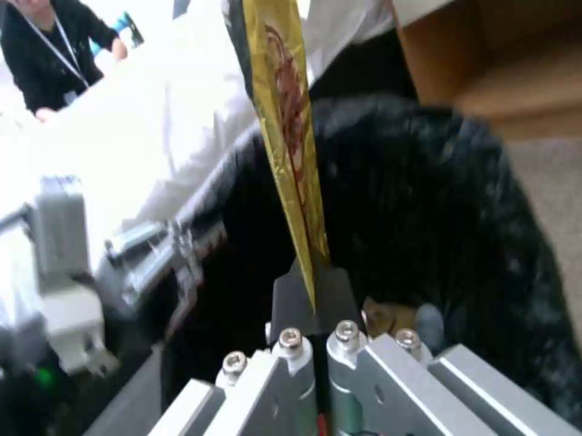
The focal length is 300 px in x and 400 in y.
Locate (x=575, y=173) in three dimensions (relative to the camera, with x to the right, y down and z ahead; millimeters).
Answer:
(510, -53, 529)

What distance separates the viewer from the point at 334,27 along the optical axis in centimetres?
64.5

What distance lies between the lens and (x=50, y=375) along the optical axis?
7.08 inches

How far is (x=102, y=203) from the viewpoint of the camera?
507 mm

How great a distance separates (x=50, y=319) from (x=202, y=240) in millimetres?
102

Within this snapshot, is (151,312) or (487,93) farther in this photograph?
(487,93)

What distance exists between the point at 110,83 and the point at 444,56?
80.8 centimetres

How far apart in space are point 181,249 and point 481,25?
3.297ft

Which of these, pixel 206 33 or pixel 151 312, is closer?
pixel 151 312

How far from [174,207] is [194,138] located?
0.104m

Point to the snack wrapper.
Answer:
(288,133)

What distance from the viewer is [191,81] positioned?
0.578 meters

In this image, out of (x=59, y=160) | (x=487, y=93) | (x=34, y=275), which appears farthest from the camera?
(x=487, y=93)

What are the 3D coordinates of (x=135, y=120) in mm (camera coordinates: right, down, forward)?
(-284, -128, 544)

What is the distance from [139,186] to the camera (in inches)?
20.75

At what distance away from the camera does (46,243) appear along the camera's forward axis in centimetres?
17.5

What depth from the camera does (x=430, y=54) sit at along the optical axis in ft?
2.553

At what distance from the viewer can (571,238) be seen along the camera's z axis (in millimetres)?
458
